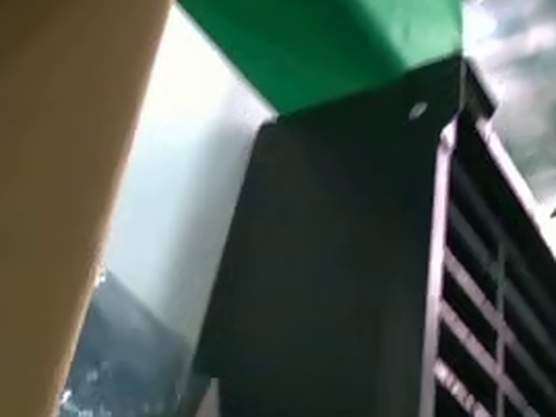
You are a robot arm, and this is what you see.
please estimate depth for the spot at pixel [114, 106]
(in centimetres) A rough figure will do.
25 cm
Is the spot at pixel [511, 298] or the spot at pixel [91, 273] the nearer one?
The spot at pixel [91, 273]
From this vantage point, how far off is the spot at pixel [294, 85]? (in centimetres) A rough figure will do.
100 cm
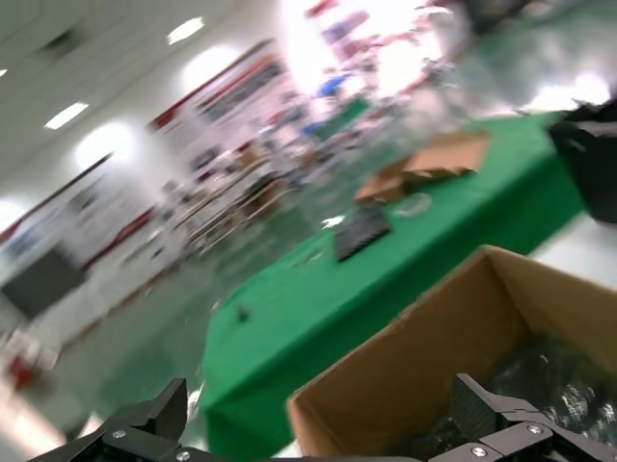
please estimate depth for the spot at pixel [314, 117]
(in centimetres) A rough figure will do.
711 cm
Is the spot at pixel [91, 62] or the spot at pixel [198, 90] the nearer one?
The spot at pixel [91, 62]
From this vantage point, how far off is the spot at pixel [57, 161]? (in centimetres) A rough figure will do.
698 cm
